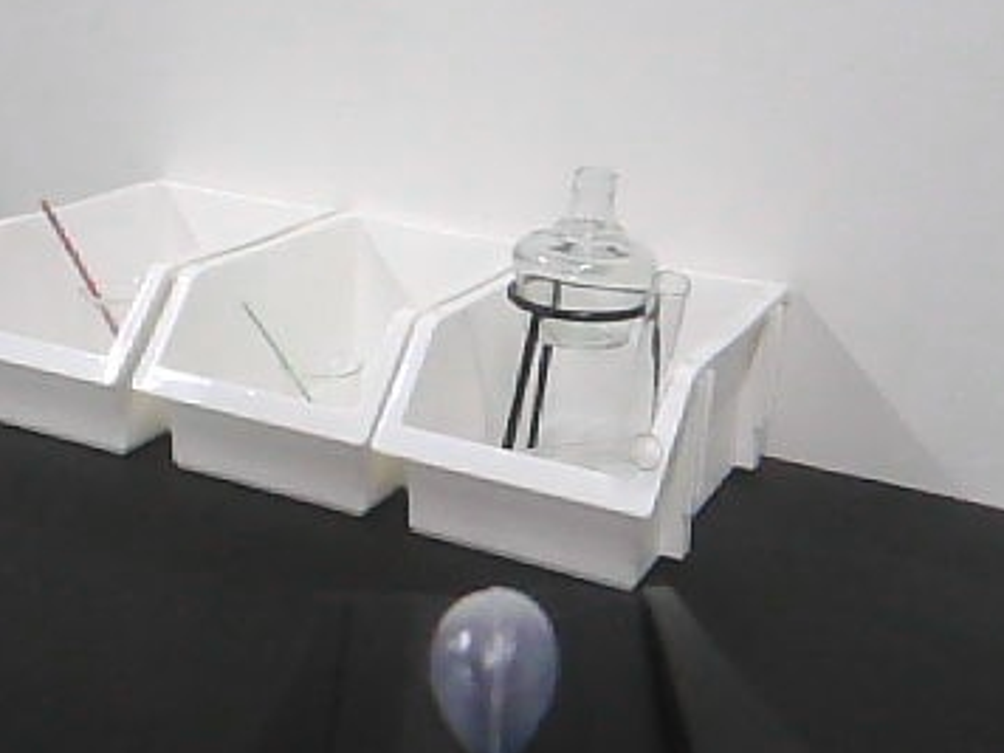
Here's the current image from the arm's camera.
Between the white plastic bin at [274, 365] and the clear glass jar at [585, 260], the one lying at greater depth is the white plastic bin.
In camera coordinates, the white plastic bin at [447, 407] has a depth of 30.0 in.
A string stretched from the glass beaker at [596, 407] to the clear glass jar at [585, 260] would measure 3.2 in.
